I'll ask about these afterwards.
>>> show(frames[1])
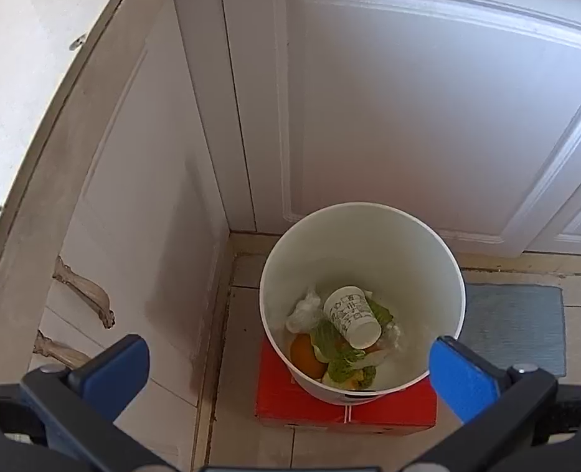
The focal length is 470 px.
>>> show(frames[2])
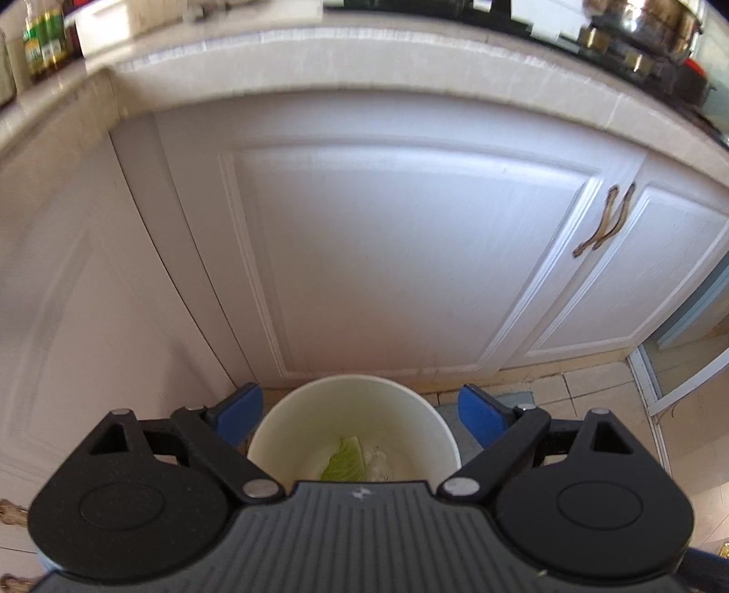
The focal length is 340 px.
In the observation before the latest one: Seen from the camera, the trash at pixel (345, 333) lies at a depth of 26.9 inches.
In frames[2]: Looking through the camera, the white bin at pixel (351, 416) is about 18.9 inches away.
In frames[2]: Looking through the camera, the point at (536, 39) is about 9.1 inches away.
